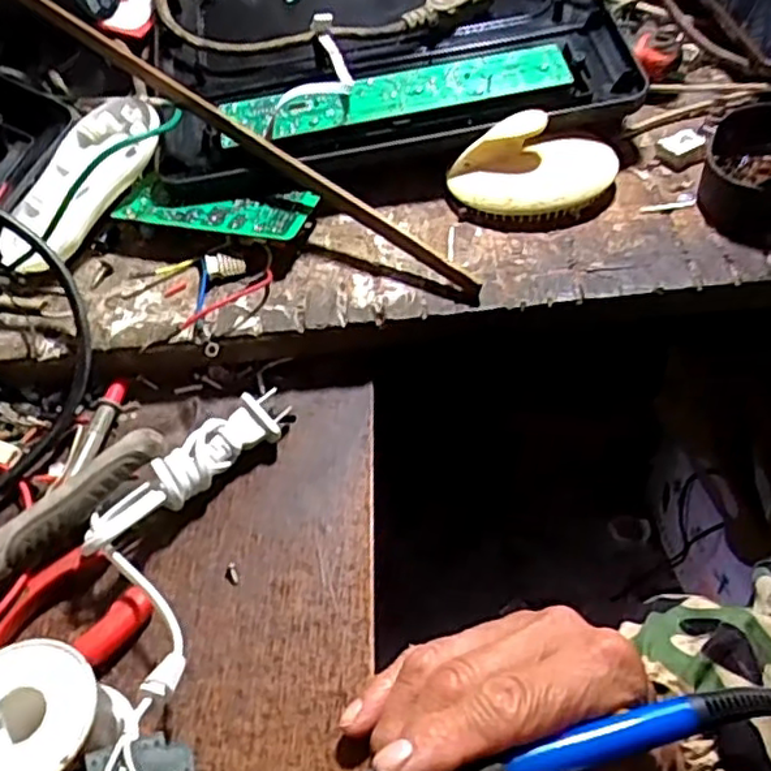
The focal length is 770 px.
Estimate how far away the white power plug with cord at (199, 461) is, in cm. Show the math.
Edges: (84, 554), (290, 407)
Real size across the view ≈ 11.9 cm
Size in the image = √((290 − 84)² + (554 − 407)²) = 253 px
Depth = focal length × real size / size in the image = 770 × 11.9 / 253 = 36.2 cm
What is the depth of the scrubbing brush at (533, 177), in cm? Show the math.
Edges: (447, 171), (619, 171)
Real size across the view ≈ 9.5 cm
Size in the image = 619 − 447 = 172 px
Depth = focal length × real size / size in the image = 770 × 9.5 / 172 = 42.5 cm
